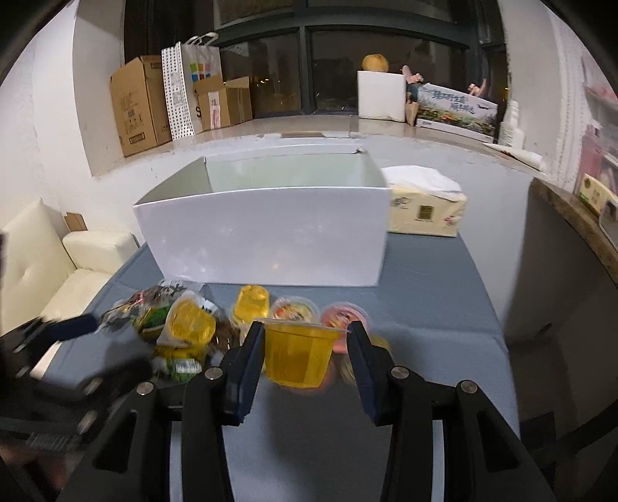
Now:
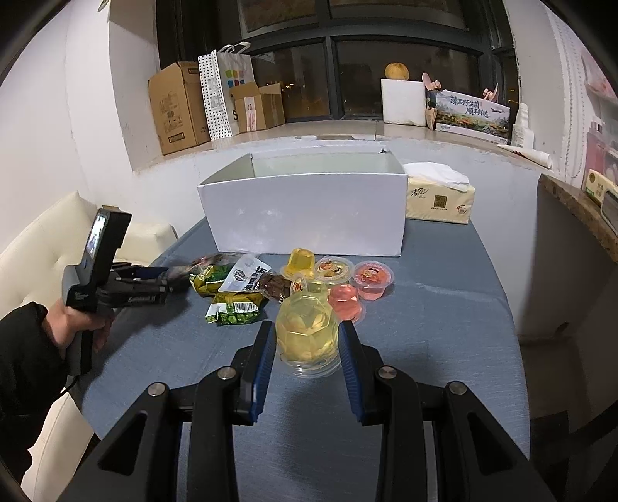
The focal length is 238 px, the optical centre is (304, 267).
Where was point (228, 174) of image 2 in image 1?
[176, 185]
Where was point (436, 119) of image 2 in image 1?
[417, 114]
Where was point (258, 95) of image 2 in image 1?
[223, 89]
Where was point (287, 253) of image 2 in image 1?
[239, 284]
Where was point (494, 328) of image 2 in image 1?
[489, 377]
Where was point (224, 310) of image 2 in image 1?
[164, 367]
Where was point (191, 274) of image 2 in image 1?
[132, 316]
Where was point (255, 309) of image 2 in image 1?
[198, 368]
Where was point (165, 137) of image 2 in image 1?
[126, 137]
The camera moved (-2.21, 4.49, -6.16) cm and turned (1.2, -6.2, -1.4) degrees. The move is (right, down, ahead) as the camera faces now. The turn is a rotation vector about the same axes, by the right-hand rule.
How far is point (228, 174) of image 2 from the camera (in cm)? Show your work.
In image 1: (176, 185)
Lens distortion: too large to triangulate
Depth ≈ 38.6 cm
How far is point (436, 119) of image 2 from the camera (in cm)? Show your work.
In image 1: (417, 114)
Lens distortion: too large to triangulate
Depth ≈ 59.8 cm
